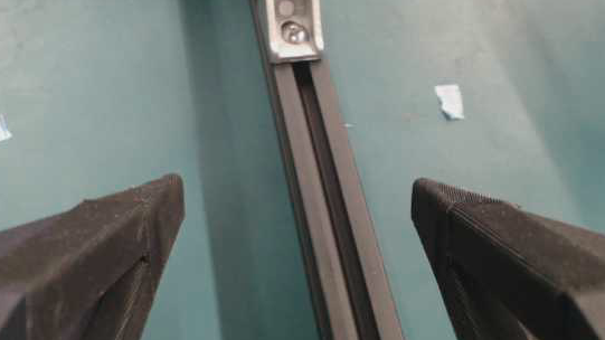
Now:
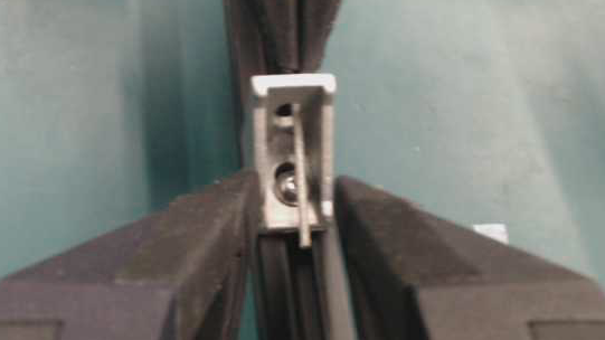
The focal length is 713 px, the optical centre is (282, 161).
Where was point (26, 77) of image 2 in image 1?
[98, 9]
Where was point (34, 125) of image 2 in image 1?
[107, 39]
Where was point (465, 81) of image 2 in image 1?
out of view
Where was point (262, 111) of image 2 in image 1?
out of view
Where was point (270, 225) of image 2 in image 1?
[280, 55]
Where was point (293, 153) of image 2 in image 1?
[294, 14]
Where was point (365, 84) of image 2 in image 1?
[348, 2]
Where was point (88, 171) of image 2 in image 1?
[149, 65]
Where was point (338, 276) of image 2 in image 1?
[331, 85]
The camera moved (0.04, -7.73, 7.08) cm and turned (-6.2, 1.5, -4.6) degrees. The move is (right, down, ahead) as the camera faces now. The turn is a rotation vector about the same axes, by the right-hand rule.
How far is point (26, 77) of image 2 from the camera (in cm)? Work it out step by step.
Same point in image 1: (98, 9)
Lens distortion: small
Corrected for the turn = (98, 9) rotated by (6.2, -1.5, 4.6) degrees = (88, -91)
Shift in y = -91 − 77 = -168 px
Pixels from centre = -91 − 161 = -252 px
Depth = (focal length × move down − pixels from centre × move ahead) / shift = (713 × (-7.73) − (-252) × 7.08) / (-168) = (-5511.49 − (-1784.16)) / (-168) = -3727.33 / (-168) = 22.2 cm
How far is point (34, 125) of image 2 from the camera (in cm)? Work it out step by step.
Same point in image 1: (107, 39)
Lens distortion: small
Corrected for the turn = (107, 39) rotated by (6.2, -1.5, 4.6) degrees = (96, -58)
Shift in y = -58 − 125 = -183 px
Pixels from centre = -58 − 161 = -219 px
Depth = (focal length × move down − pixels from centre × move ahead) / shift = (713 × (-7.73) − (-219) × 7.08) / (-183) = (-5511.49 − (-1550.52)) / (-183) = -3960.97 / (-183) = 21.6 cm
